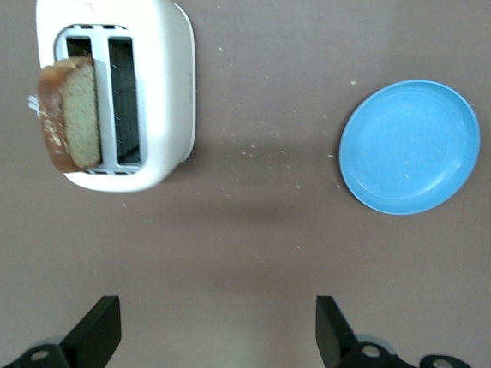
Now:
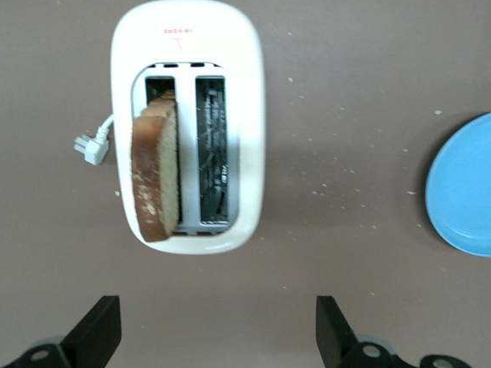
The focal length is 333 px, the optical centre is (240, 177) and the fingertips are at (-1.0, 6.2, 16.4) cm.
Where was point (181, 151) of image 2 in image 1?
[99, 102]
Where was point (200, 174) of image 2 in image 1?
[119, 123]
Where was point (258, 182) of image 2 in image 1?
[167, 131]
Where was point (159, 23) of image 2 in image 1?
out of view
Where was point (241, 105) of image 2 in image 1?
[147, 63]
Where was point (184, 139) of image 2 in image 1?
[101, 91]
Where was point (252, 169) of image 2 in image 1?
[158, 119]
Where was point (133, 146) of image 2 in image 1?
[39, 88]
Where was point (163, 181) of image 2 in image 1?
[70, 120]
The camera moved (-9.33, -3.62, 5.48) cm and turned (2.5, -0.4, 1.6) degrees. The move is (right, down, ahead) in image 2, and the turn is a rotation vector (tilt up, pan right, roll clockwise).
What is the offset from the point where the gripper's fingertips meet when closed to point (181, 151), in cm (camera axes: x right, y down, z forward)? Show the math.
Match in image 1: (99, 102)
Lens distortion: small
Without the rotation = (99, 102) rotated by (-2.5, 0.4, -1.6) degrees = (101, 121)
Shift in x = 101 − 181 = -80 px
Pixels from centre = 101 − 240 = -139 px
Depth = (focal length × move right − pixels from centre × move ahead) / shift = (333 × (-9.33) − (-139) × 5.48) / (-80) = (-3106.89 − (-761.72)) / (-80) = -2345.17 / (-80) = 29.3 cm
Right of the camera = (x − centre x) × depth / focal length = (181 − 240) × 29.3 / 333 = -5.2 cm
Down from the camera = (y − centre y) × depth / focal length = (151 − 177) × 29.3 / 333 = -2.3 cm
Offset = (right, down, depth) − fingertips = (-5.2, -2.3, 29.3) − (-1.0, 6.2, 16.4) = (-4.2, -8.5, 12.9) cm
Is that point where the fingertips would close? no
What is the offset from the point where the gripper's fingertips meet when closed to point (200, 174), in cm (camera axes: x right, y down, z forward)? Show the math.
Match in image 1: (119, 123)
Lens distortion: small
Without the rotation = (119, 123) rotated by (-2.5, 0.4, -1.6) degrees = (121, 141)
Shift in x = 121 − 200 = -79 px
Pixels from centre = 121 − 240 = -119 px
Depth = (focal length × move right − pixels from centre × move ahead) / shift = (333 × (-9.33) − (-119) × 5.48) / (-79) = (-3106.89 − (-652.12)) / (-79) = -2454.77 / (-79) = 31.1 cm
Right of the camera = (x − centre x) × depth / focal length = (200 − 240) × 31.1 / 333 = -3.7 cm
Down from the camera = (y − centre y) × depth / focal length = (174 − 177) × 31.1 / 333 = -0.3 cm
Offset = (right, down, depth) − fingertips = (-3.7, -0.3, 31.1) − (-1.0, 6.2, 16.4) = (-2.7, -6.5, 14.7) cm
Is that point where the fingertips would close? no
